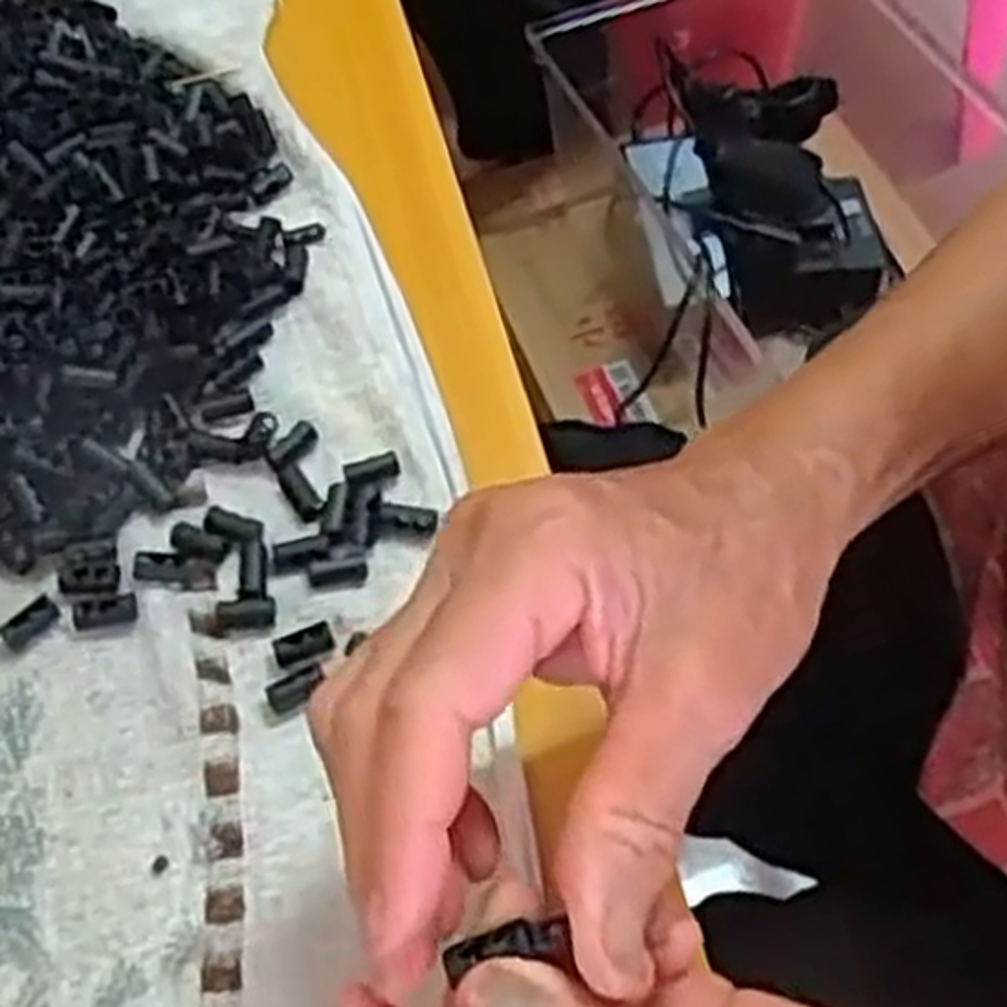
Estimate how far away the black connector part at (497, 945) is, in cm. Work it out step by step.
Opposite edges: (441, 960), (569, 939)
Real size ≈ 2.6 cm
Size in pixels = √((569 − 441)² + (960 − 939)²) = 130 px
Focal length ≈ 1350 px
Distance from the camera = focal length × real size / size in pixels = 1350 × 2.6 / 130 = 27.0 cm
